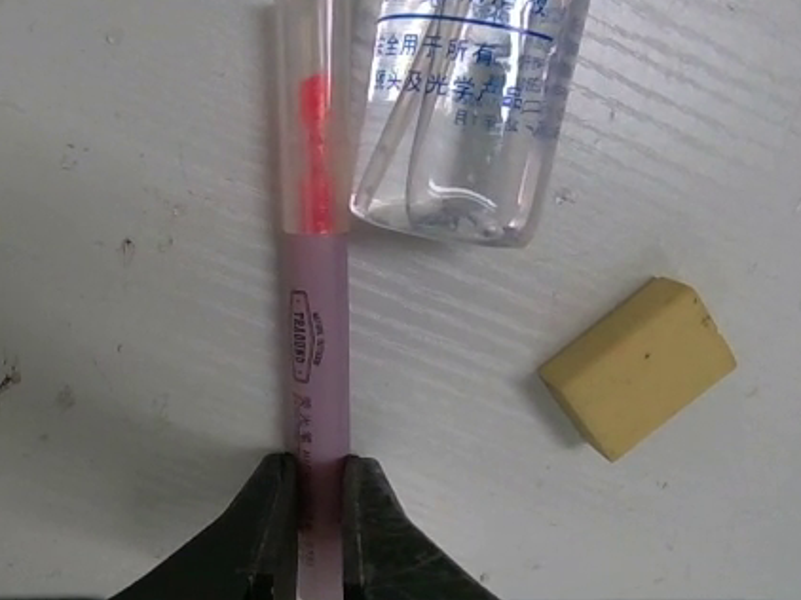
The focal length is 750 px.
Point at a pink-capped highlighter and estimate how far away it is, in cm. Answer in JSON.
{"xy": [310, 18], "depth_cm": 12.0}
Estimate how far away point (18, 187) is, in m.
0.12
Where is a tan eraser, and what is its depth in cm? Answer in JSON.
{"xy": [657, 350], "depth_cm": 14.4}
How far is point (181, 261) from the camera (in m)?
0.13
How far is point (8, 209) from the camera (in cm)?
12.6
